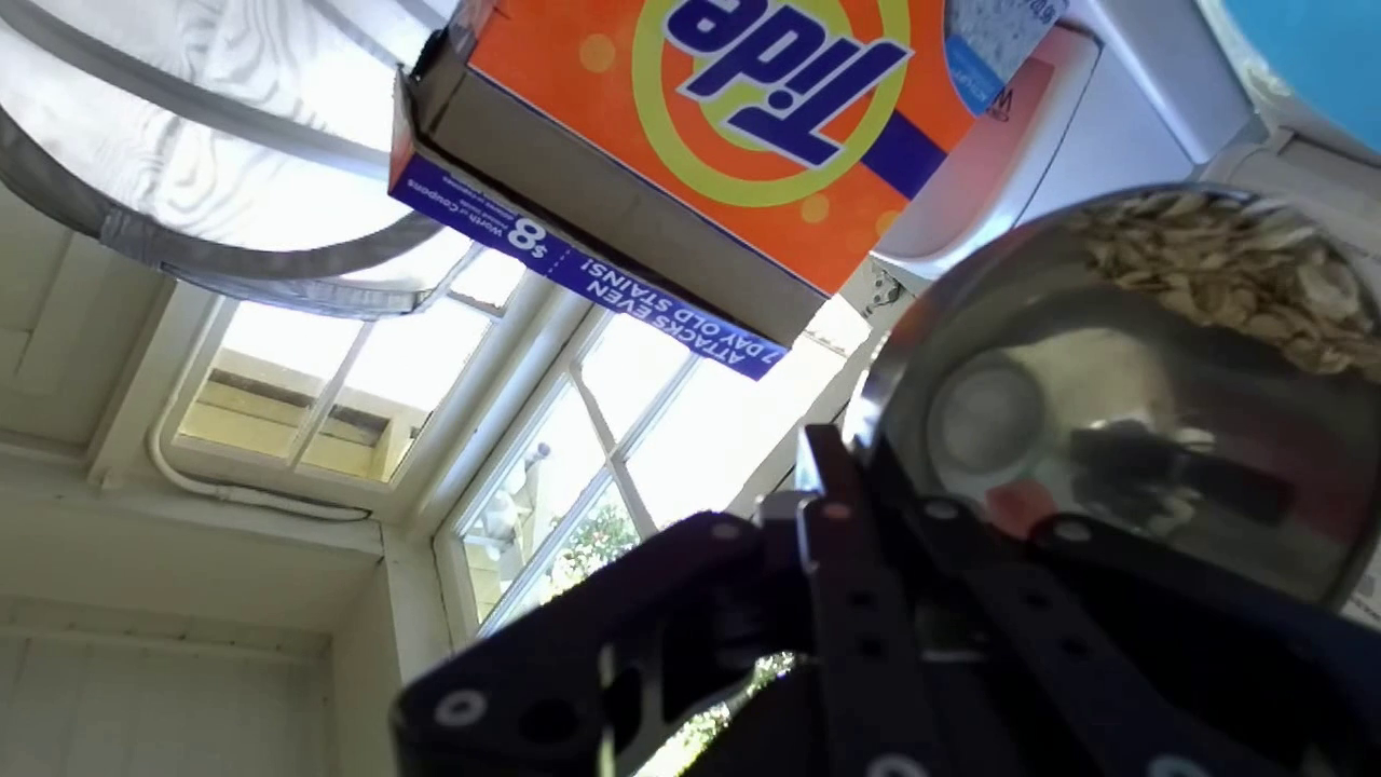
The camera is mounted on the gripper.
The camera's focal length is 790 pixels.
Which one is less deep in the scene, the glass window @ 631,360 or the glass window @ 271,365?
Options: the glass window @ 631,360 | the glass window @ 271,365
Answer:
the glass window @ 631,360
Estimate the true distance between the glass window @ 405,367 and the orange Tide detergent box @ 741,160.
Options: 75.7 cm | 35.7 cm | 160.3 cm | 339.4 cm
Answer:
160.3 cm
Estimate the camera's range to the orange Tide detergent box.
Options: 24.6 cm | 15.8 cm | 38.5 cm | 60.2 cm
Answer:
38.5 cm
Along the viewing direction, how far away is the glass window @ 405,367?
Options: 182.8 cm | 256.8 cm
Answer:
182.8 cm
